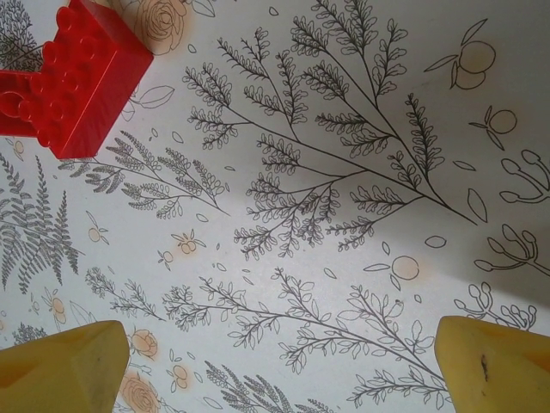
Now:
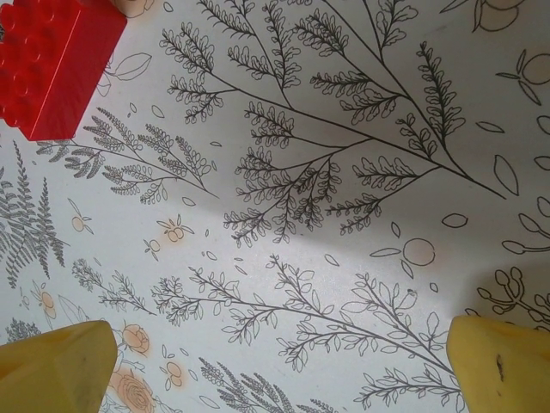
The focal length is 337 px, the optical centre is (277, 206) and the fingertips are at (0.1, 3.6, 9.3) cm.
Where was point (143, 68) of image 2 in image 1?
[165, 98]
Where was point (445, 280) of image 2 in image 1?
[427, 292]
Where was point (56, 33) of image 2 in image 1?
[92, 69]
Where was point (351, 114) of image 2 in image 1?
[350, 149]
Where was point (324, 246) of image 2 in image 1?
[323, 261]
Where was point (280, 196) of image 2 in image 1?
[286, 216]
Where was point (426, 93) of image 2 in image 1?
[413, 135]
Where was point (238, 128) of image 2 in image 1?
[250, 156]
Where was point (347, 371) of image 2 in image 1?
[341, 372]
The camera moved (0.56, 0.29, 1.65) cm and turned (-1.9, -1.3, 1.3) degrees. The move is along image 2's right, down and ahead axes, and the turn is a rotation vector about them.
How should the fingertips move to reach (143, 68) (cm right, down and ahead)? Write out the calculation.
Match in image 1: (165, 98)
Lens distortion: small
Corrected for the turn = (165, 98) rotated by (1.9, 1.3, -1.3) degrees = (170, 89)
Disparity in x = 170 − 143 = 27 px
Pixels from centre = 170 − 277 = -107 px
Depth = (focal length × move right − pixels from centre × move ahead) ÷ disparity = (337 × 0.56 − (-107) × 1.65) ÷ 27 = (188.72 − (-176.55)) ÷ 27 = 365.27 ÷ 27 = 13.5 cm
Right of the camera = (x − centre x) × depth ÷ focal length = (143 − 277) × 13.5 ÷ 337 = -5.4 cm
Down from the camera = (y − centre y) × depth ÷ focal length = (68 − 206) × 13.5 ÷ 337 = -5.5 cm
Offset = (right, down, depth) − fingertips = (-5.4, -5.5, 13.5) − (0.1, 3.6, 9.3) = (-5.5, -9.1, 4.2) cm
Is that point where the fingertips would close? no
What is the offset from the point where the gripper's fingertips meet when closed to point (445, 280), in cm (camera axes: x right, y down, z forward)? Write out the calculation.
Match in image 1: (427, 292)
Lens distortion: small
Corrected for the turn = (427, 292) rotated by (1.9, 1.3, -1.3) degrees = (437, 278)
Disparity in x = 437 − 445 = -8 px, too small to triangulate
Depth ≈ 9.9 cm
Right of the camera = (x − centre x) × depth ÷ focal length = (445 − 277) × 9.9 ÷ 337 = 4.9 cm
Down from the camera = (y − centre y) × depth ÷ focal length = (280 − 206) × 9.9 ÷ 337 = 2.2 cm
Offset = (right, down, depth) − fingertips = (4.9, 2.2, 9.9) − (0.1, 3.6, 9.3) = (4.8, -1.4, 0.6) cm
Is that point where the fingertips would close? maybe
